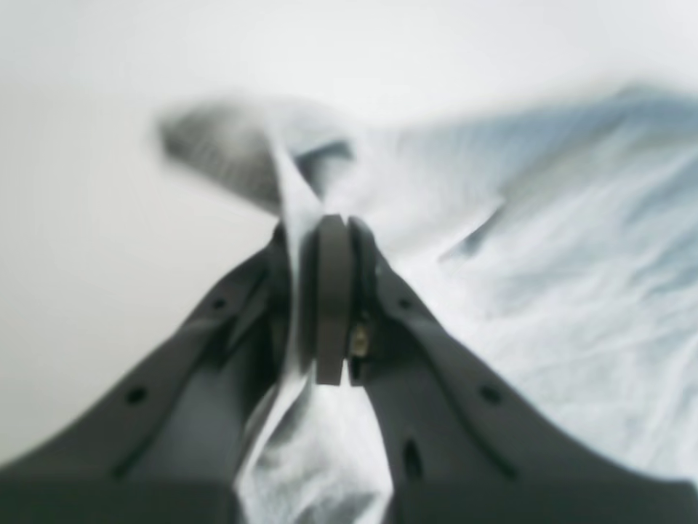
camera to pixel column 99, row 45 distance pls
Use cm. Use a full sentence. The camera sees pixel column 99, row 45 at a depth of 20.4 cm.
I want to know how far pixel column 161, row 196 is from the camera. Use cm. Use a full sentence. Pixel column 161, row 196 is at a depth of 20.5 cm.
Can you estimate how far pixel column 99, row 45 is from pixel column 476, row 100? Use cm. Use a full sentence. The real-world distance between pixel column 476, row 100 and pixel column 99, row 45 is approximately 22.1 cm.
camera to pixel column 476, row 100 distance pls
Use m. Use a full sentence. From the lens, pixel column 476, row 100 is about 0.254 m away.
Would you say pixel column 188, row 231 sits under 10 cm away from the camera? No.
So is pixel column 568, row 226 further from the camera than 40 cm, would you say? No.
